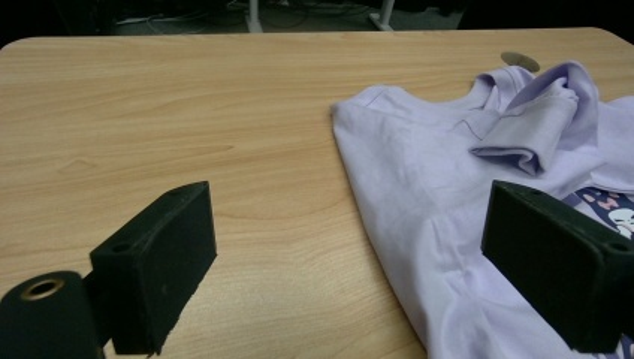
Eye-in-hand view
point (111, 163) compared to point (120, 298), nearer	point (120, 298)
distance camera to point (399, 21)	194.4 centimetres
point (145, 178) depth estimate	21.8 centimetres
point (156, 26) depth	153.4 centimetres
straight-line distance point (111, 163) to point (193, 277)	18.2 centimetres
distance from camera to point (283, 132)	26.5 centimetres
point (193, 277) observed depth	8.2 centimetres
